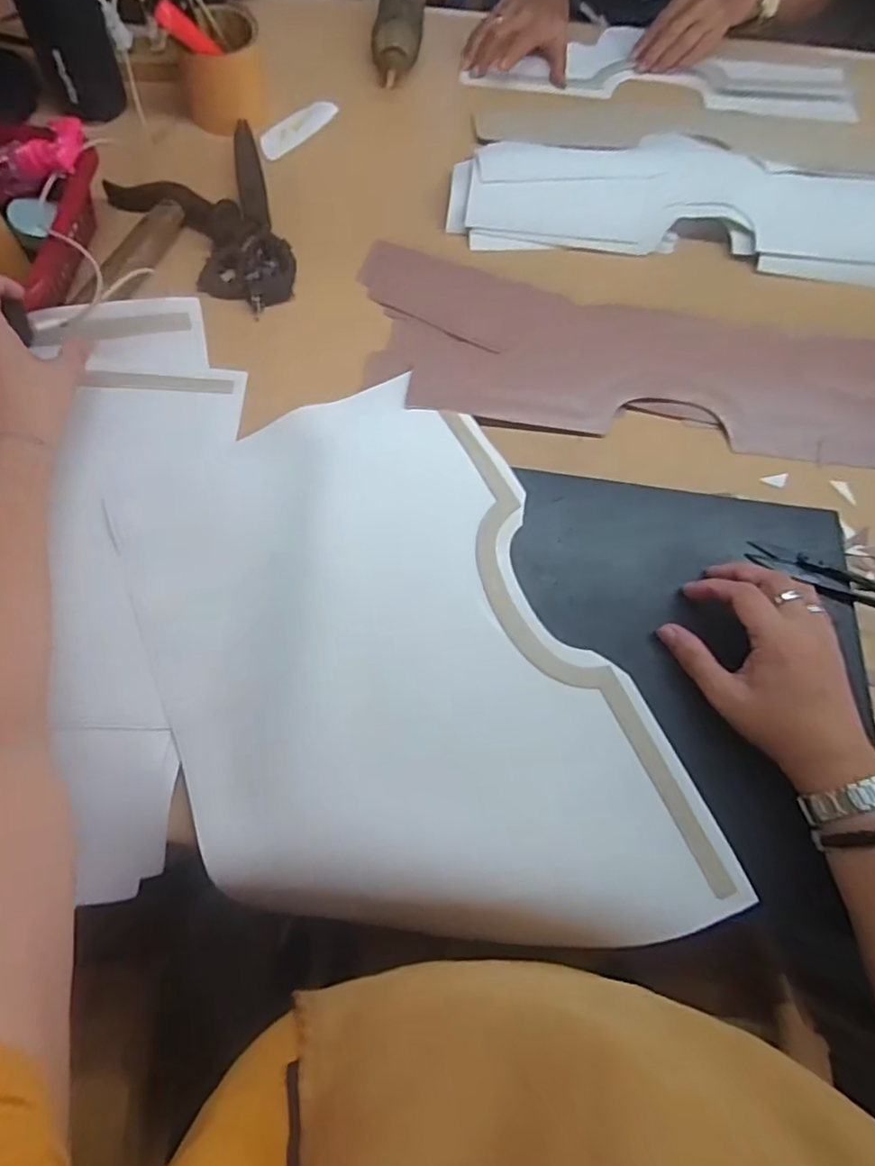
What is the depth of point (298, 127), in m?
0.62
